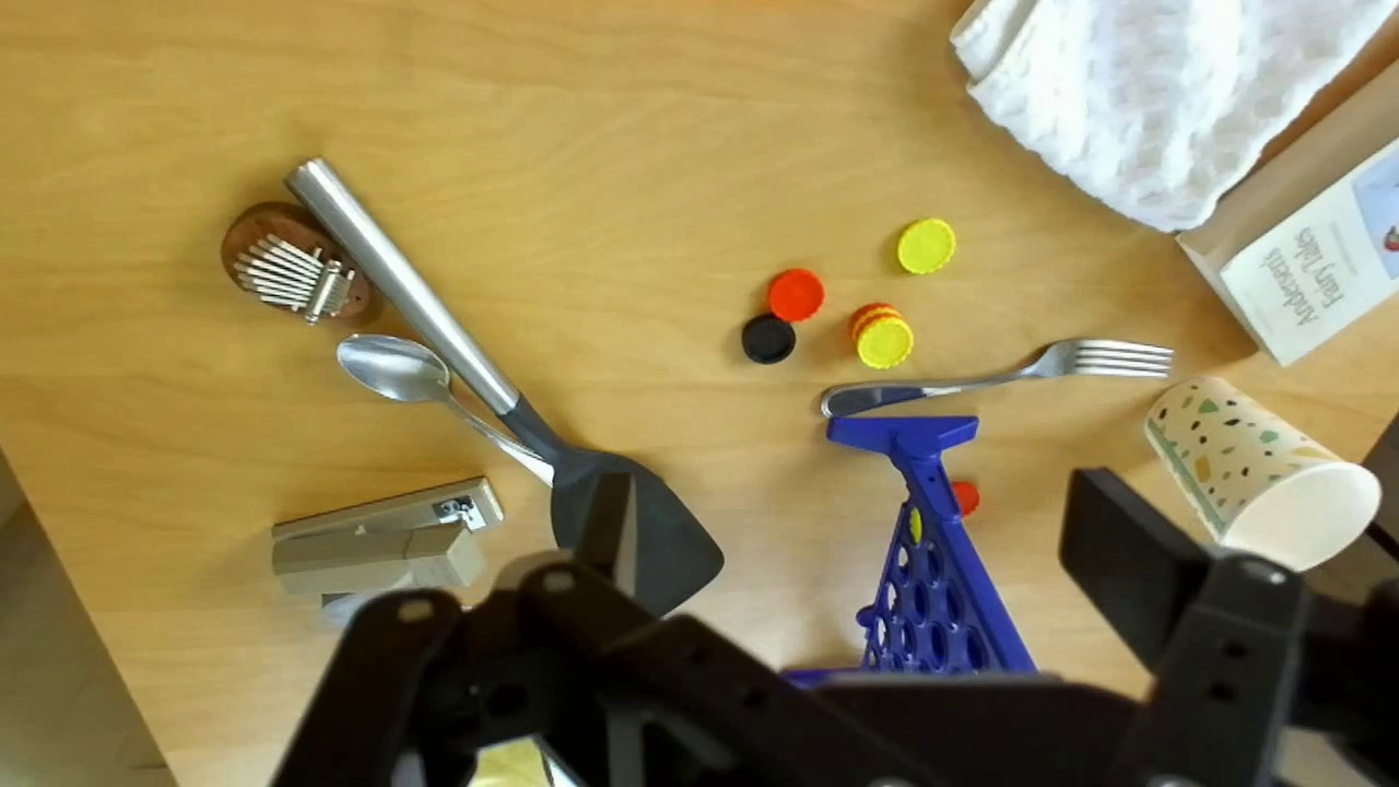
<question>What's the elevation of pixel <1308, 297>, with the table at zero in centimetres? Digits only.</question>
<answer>3.4</answer>
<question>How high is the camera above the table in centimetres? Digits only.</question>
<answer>40.4</answer>
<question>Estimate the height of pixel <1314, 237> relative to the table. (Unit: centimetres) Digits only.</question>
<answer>3.4</answer>
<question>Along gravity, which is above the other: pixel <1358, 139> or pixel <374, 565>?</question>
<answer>pixel <374, 565></answer>
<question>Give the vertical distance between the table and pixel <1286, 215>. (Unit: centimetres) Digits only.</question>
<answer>3.0</answer>
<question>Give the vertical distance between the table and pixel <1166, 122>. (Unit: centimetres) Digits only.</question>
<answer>3.1</answer>
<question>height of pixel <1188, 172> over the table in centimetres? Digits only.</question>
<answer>3.1</answer>
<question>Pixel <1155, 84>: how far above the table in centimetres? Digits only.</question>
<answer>2.9</answer>
